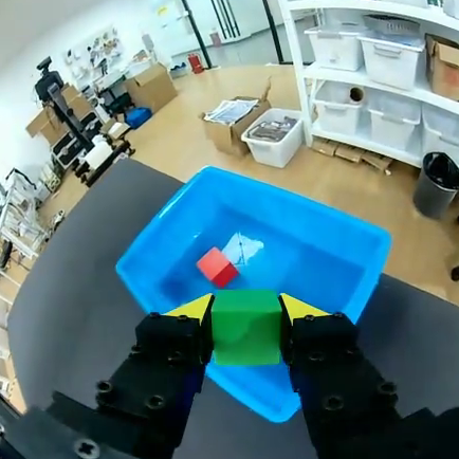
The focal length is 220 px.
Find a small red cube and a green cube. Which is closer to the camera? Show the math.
Small red cube: pixel (216, 265), depth: about 22.6 cm
Green cube: pixel (245, 315), depth: about 9.5 cm
Compare the depths: 9.5 < 22.6
Closer: green cube
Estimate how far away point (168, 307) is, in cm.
23.2
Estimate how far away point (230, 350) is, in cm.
9.3
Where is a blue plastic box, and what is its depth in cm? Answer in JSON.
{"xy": [291, 244], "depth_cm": 25.2}
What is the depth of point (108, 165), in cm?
184.3
